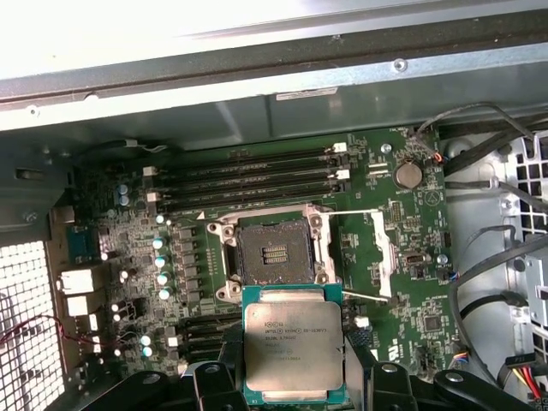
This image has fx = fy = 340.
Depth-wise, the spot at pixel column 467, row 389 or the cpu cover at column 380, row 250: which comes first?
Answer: the spot at pixel column 467, row 389
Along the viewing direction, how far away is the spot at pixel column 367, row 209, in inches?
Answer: around 10.8in
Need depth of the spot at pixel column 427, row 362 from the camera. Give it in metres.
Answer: around 0.274m
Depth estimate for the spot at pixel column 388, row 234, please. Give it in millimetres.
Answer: around 274mm
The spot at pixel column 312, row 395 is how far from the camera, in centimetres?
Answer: around 14.1cm
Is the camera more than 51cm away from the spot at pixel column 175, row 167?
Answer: no
